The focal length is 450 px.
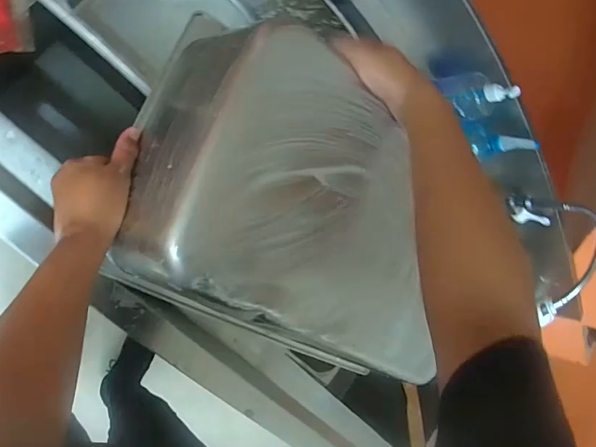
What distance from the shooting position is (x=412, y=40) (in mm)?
724

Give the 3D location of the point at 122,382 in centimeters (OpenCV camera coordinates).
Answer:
(-45.6, 42.0, 105.9)

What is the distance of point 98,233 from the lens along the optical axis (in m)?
0.38

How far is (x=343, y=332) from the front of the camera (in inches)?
18.57

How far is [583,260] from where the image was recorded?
3.116 ft

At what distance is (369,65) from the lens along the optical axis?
1.399ft

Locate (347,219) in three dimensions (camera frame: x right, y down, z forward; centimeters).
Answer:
(5.0, -0.4, 44.9)

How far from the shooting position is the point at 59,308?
0.30 m

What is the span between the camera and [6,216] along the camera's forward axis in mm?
368

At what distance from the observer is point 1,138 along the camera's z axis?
1.249 feet

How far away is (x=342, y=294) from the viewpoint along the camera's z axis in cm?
46.0

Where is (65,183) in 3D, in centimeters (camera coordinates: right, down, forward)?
(-21.7, -4.3, 38.0)
